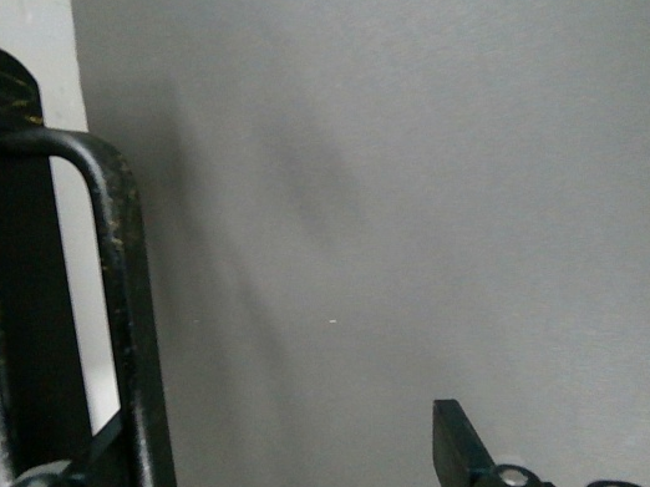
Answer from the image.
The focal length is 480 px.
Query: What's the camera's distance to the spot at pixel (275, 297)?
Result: 28.3 centimeters.
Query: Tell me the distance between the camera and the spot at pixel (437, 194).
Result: 26.0 centimeters.
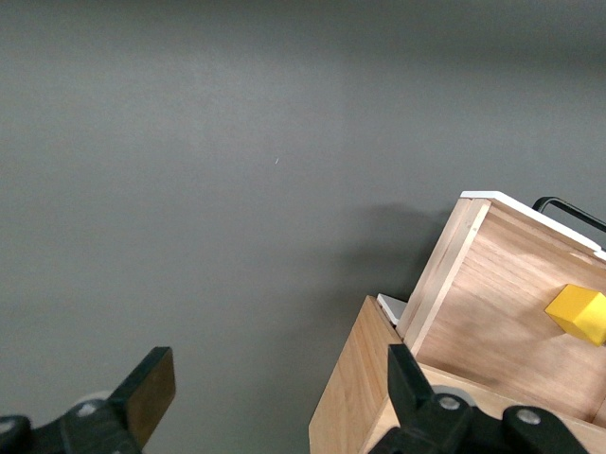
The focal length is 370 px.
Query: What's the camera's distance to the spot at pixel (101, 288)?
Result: 57.8 centimeters.
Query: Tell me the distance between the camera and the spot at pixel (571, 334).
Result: 47.1 centimeters.
